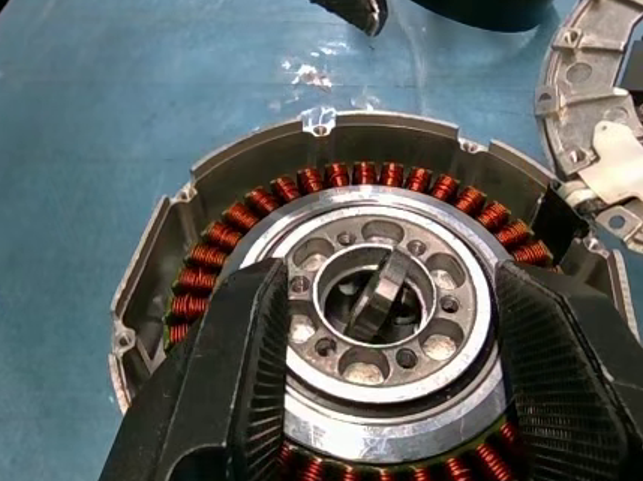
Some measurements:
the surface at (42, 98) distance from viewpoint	19.6 centimetres
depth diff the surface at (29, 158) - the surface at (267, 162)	4.5 centimetres
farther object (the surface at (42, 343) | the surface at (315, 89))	the surface at (315, 89)
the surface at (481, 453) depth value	9.5 centimetres
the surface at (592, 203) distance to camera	11.5 centimetres
